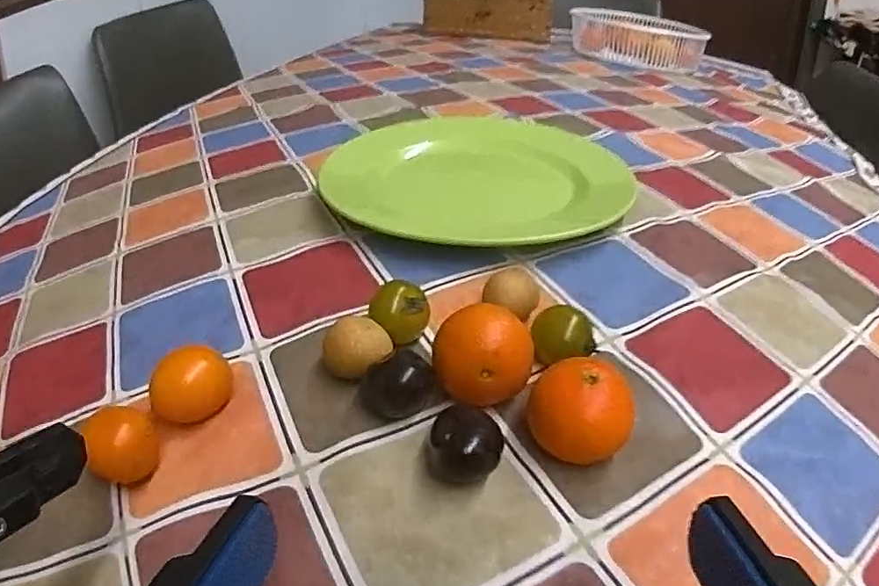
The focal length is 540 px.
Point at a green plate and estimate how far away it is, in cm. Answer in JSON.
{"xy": [432, 179], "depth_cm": 37.7}
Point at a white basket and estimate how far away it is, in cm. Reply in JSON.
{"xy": [618, 36], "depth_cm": 80.8}
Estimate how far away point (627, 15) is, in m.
0.928
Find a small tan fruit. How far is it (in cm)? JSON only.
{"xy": [354, 342], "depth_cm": 21.6}
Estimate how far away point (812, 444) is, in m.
0.209
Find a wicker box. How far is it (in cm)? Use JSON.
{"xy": [453, 9], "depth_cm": 91.5}
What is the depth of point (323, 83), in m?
0.634
